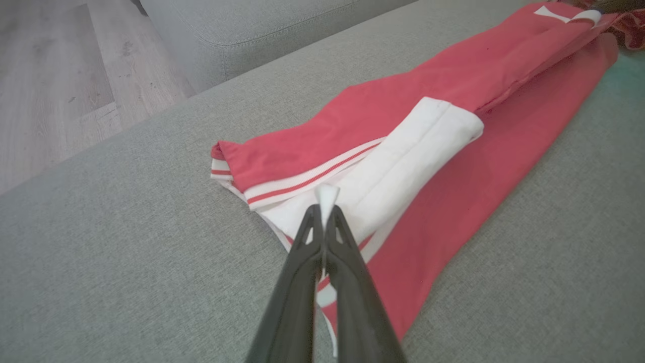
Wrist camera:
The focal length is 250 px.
If I'm looking through this camera, how far away is the couch backrest at (252, 29)?
=> 0.418 meters.
If I'm looking through this camera, how far away is the surface at (198, 172)?
=> 0.211 meters.
If I'm looking through this camera, how far away is the surface at (223, 252)?
=> 0.171 meters.
If I'm looking through this camera, how far away is the surface at (259, 228)?
=> 0.178 meters.
If I'm looking through this camera, how far away is the surface at (174, 321)?
=> 0.150 meters.
If I'm looking through this camera, how far away is the surface at (258, 107)?
=> 0.255 meters.
Which sits in front relative to the camera, the surface at (283, 301) or the surface at (138, 101)?
=> The surface at (283, 301).
Can you estimate how far the surface at (198, 172) is from the couch backrest at (252, 29)?
=> 0.335 meters.
